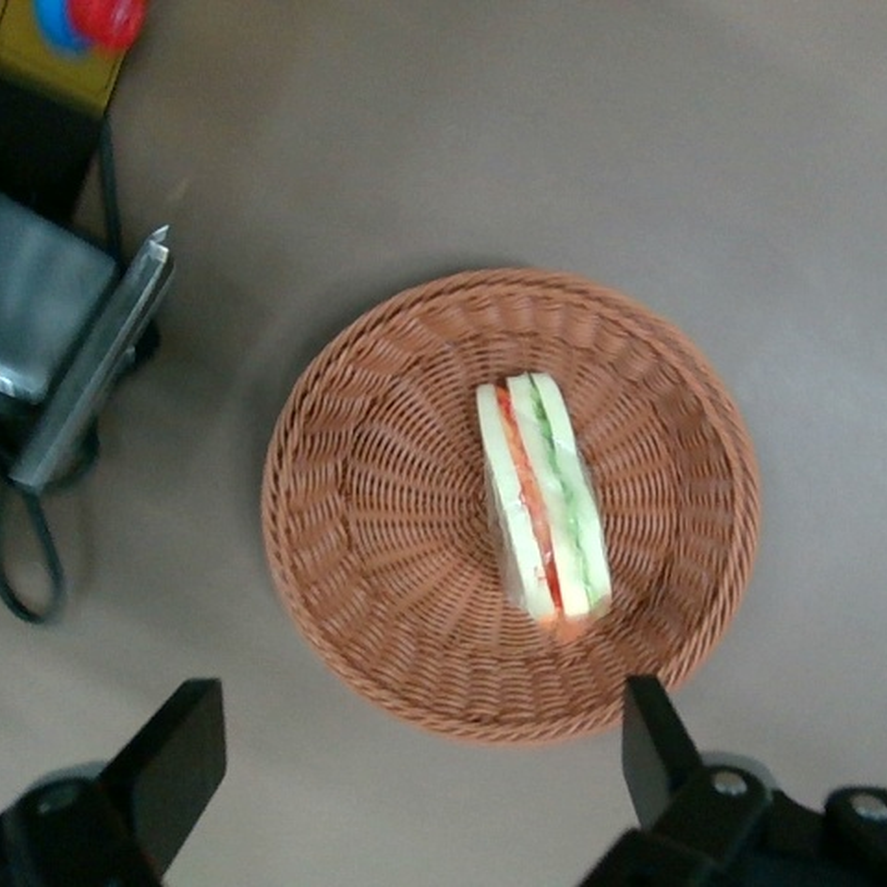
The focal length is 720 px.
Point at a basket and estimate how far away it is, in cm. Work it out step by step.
Pixel: (376, 522)
Edge pixels: (304, 633), (716, 379)
Size in the image = √((716 - 304)² + (633 - 379)²) = 484 px
Actual size ≈ 28.8 cm
Distance from the camera = focal length × actual size / size in the image = 720 × 28.8 / 484 = 42.8 cm
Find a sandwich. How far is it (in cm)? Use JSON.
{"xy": [557, 573], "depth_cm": 35.8}
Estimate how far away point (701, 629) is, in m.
0.433
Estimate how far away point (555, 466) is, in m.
0.389
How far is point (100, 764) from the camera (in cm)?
51.4
